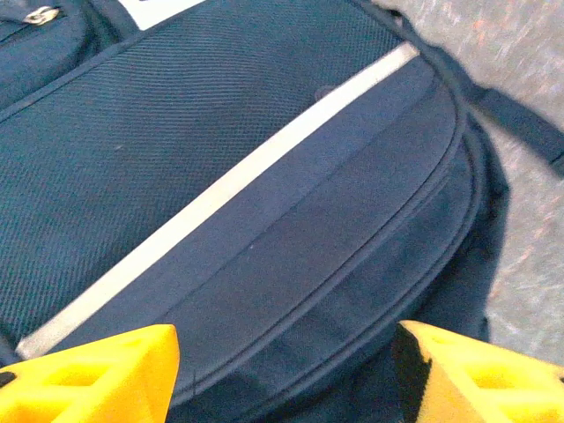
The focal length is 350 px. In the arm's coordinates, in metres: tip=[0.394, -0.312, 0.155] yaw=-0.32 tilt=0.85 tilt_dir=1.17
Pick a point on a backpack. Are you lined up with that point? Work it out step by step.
Backpack: at (269, 178)
Spot straight below the gripper: (271, 347)
Gap right in the image ≈ -0.002 m
Gap up in the image ≈ 0.070 m
Image right, in the arm's axes = (cos(yaw), sin(yaw)) = (cos(-0.32), sin(-0.32)) = (0.949, -0.315)
Image up, in the arm's axes = (-sin(yaw), cos(yaw)) = (0.315, 0.949)
Move = gap right × image right + gap up × image up = -0.002 × (0.949, -0.315) + 0.070 × (0.315, 0.949) = (0.020, 0.067) m
Target = tip + move = (0.394, -0.312) + (0.020, 0.067) = (0.414, -0.245) m
Distance to move = √(0.020² + 0.067²) = 0.070 m
Lined up (within 0.02 m)? 0.070 ≥ 0.02, so no
